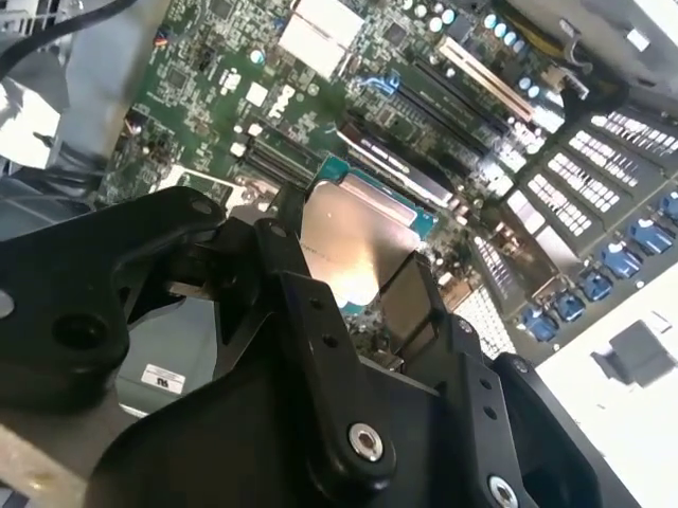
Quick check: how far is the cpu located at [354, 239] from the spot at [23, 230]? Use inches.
12.9 in
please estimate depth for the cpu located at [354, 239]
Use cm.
14.4 cm
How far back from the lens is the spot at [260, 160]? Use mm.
333 mm
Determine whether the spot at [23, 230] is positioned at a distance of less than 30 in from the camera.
yes
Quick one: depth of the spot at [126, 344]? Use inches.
2.5 in
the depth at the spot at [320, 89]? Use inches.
12.1 in
